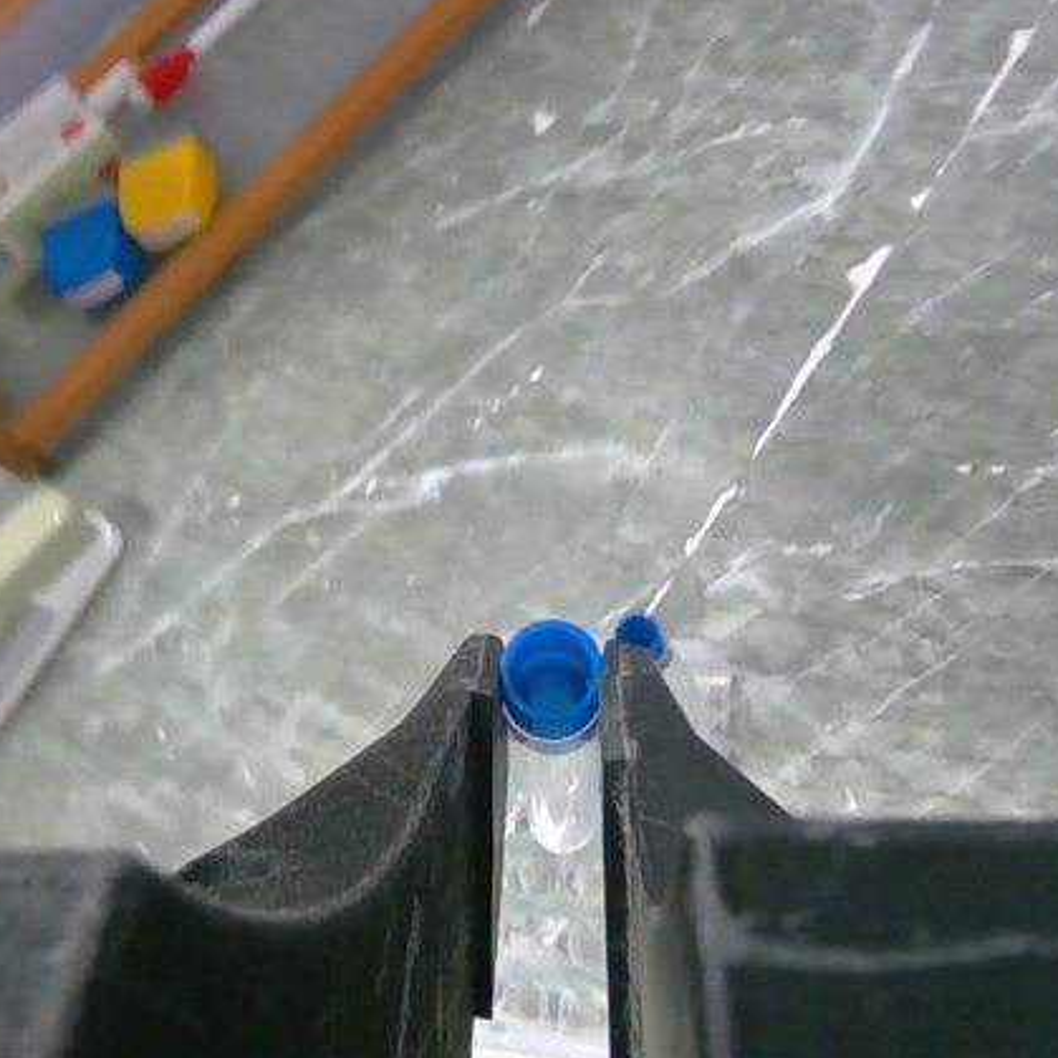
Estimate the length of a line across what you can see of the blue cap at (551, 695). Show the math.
True size ~ 1.5 cm
Edge pixels: (551, 619), (551, 741)
Size in pixels = 741 - 619 = 122 px
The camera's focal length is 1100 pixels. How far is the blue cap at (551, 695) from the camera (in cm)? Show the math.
Depth = focal length * true size / size in pixels = 1100 * 1.5 / 122 = 13.5 cm
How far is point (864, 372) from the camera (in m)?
0.403
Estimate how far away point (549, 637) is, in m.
0.140
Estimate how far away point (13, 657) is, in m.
0.459
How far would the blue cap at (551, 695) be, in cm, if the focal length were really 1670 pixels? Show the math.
Depth = focal length * true size / size in pixels = 1670 * 1.5 / 122 = 20.5 cm
